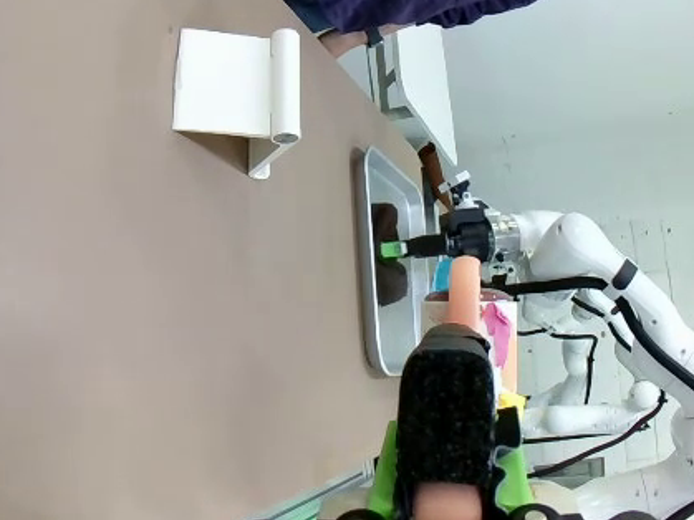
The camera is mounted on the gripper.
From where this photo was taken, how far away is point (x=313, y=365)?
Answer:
approx. 67.7 centimetres
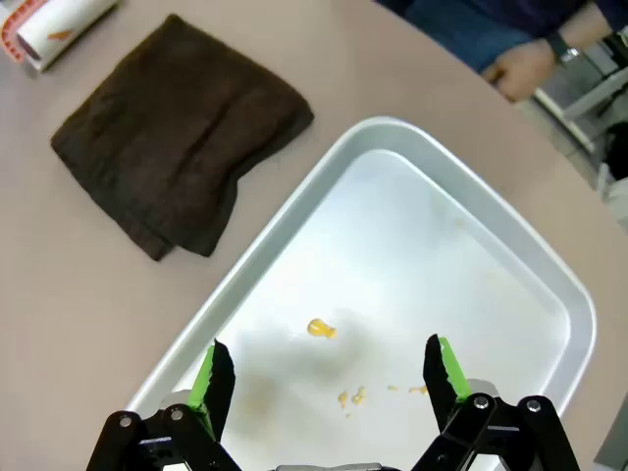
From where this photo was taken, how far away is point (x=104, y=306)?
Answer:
approx. 23.3 centimetres
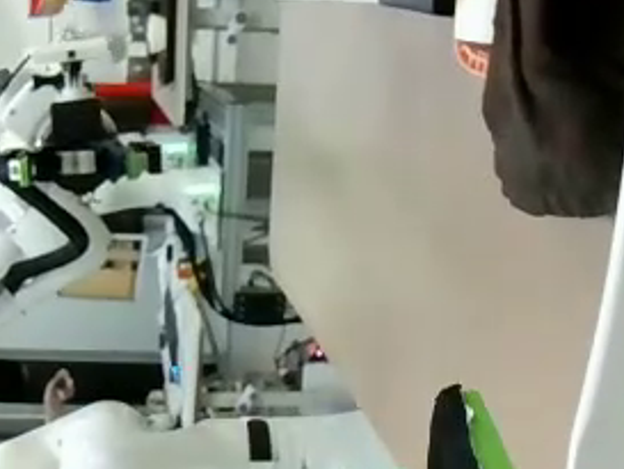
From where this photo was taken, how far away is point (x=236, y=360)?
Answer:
approx. 253.1 centimetres
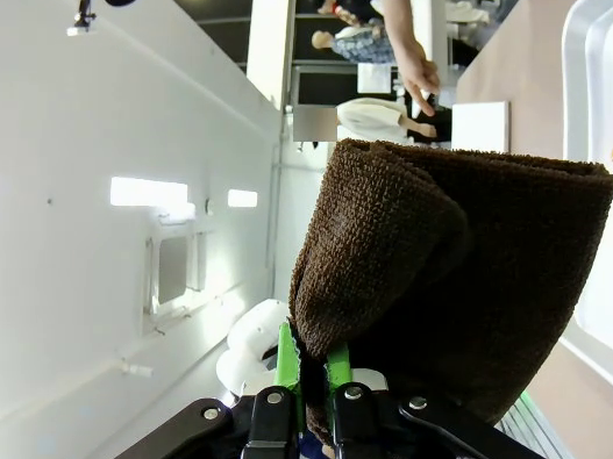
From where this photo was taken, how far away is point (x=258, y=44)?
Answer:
approx. 580.2 centimetres
